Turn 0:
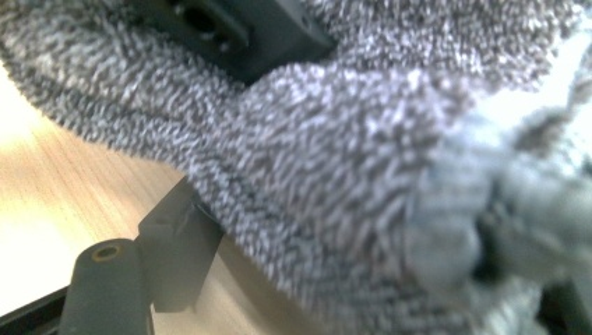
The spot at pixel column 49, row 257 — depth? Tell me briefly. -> About 102 mm.
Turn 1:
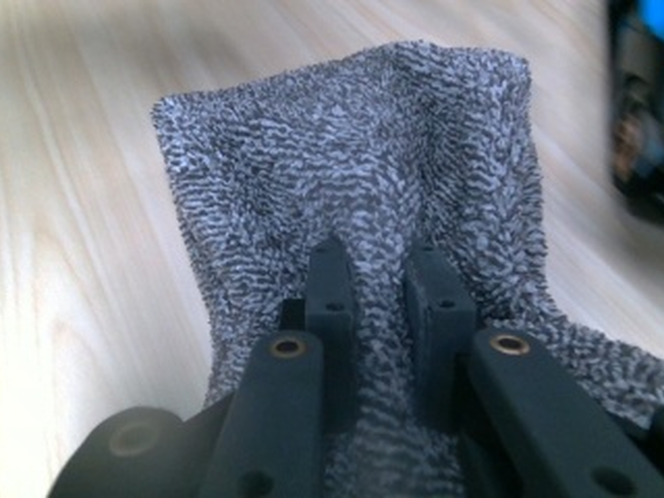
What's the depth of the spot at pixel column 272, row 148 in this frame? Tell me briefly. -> 114 mm.
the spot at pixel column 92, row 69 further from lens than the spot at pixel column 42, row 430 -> yes
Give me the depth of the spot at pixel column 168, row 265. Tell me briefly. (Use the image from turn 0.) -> Around 68 mm.
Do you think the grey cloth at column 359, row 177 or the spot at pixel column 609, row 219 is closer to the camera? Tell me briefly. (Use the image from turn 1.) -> The grey cloth at column 359, row 177, by the look of it.
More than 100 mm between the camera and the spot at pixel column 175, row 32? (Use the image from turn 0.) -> no
